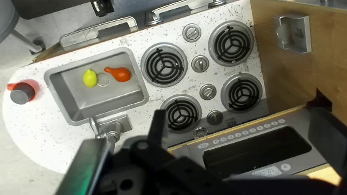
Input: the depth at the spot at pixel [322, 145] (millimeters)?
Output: 140 mm
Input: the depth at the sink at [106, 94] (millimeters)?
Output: 841 mm
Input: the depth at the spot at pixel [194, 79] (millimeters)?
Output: 802 mm
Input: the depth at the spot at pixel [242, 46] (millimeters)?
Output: 763 mm
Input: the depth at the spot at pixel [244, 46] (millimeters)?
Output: 763 mm
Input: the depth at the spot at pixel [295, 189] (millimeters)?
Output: 88 mm
